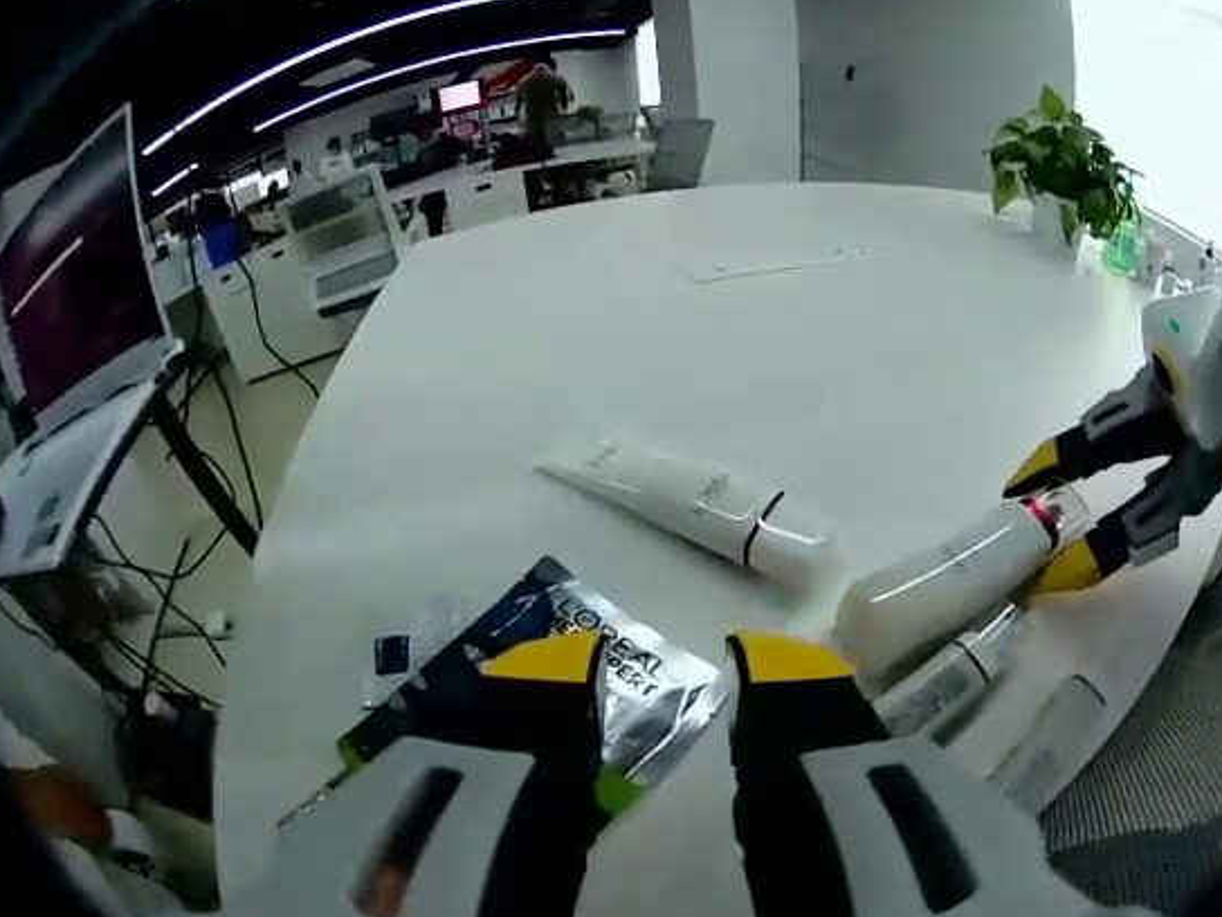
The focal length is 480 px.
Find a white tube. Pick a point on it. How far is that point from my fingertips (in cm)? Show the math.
Where the fingertips would meet: pixel (639, 606), depth ≈ 12.4 cm
White tube: pixel (737, 518), depth ≈ 22.8 cm
Forward = object depth - fingertip depth = 22.8 - 12.4 = 10.4 cm
Right of the fingertips ≈ 4.7 cm
Down from the fingertips ≈ -0.4 cm
Straight-line distance = √(forward² + right² + down²) = √(10.4² + 4.7² + (-0.4)²) = 11.4 cm
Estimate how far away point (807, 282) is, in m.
0.526
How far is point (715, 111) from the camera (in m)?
2.439
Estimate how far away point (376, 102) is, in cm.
378.6
